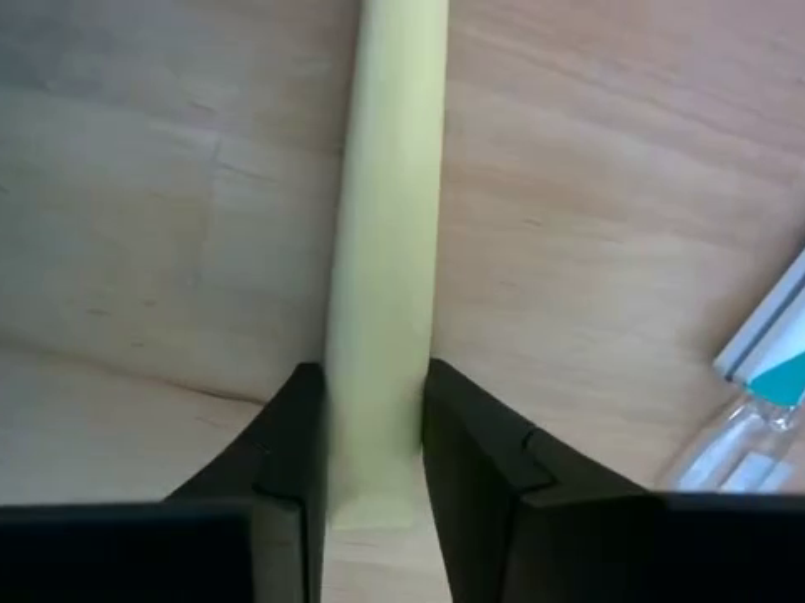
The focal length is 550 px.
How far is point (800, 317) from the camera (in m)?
0.100
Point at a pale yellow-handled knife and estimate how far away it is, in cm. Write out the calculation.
Location: (383, 252)
Edge pixels: (335, 261), (435, 267)
Size in the image = √((435 − 335)² + (267 − 261)²) = 100 px
Actual size ≈ 1.6 cm
Distance = focal length × actual size / size in the image = 550 × 1.6 / 100 = 8.8 cm
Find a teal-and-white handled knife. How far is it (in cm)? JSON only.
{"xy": [799, 315], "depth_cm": 9.9}
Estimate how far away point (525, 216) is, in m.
0.088
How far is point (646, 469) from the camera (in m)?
0.111
